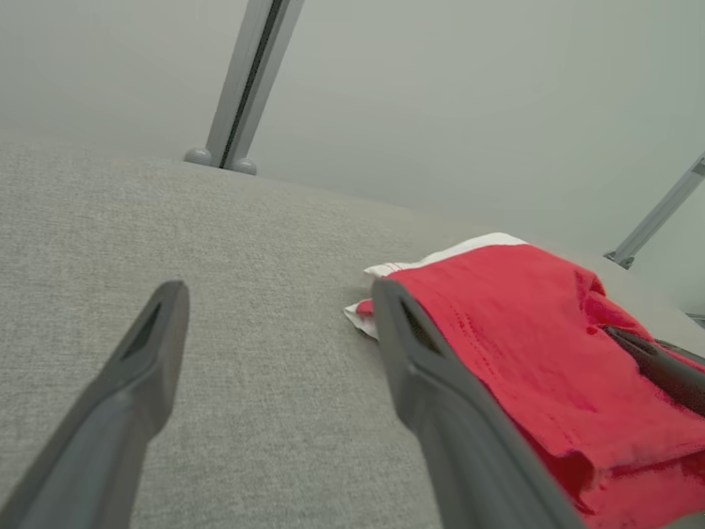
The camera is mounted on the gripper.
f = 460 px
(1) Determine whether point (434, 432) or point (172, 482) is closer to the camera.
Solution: point (434, 432)
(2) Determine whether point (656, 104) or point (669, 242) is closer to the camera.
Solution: point (656, 104)
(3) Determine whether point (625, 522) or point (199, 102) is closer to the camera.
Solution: point (625, 522)
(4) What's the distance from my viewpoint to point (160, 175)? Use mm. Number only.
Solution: 305
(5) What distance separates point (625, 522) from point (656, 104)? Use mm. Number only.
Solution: 962
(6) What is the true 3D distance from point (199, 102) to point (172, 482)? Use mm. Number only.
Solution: 568
